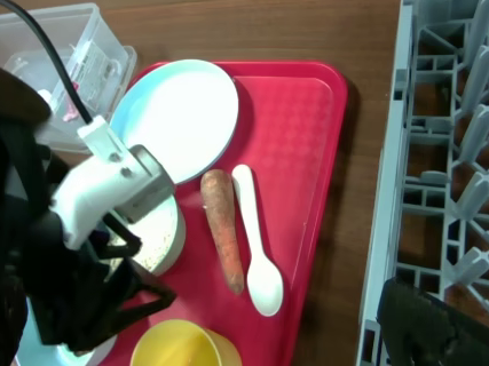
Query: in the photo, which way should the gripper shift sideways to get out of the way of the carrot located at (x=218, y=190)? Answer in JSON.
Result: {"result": "left"}
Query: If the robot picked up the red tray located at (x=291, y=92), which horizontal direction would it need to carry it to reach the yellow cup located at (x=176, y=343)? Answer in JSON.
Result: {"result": "left"}
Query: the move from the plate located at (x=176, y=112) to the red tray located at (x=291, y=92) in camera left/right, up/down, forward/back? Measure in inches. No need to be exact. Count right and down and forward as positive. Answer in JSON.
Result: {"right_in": 5, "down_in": -1, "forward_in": -2}
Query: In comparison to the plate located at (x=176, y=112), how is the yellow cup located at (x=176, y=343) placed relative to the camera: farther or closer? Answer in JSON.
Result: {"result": "closer"}
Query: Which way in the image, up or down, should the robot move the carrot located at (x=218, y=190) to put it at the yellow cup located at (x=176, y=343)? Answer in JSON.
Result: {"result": "down"}
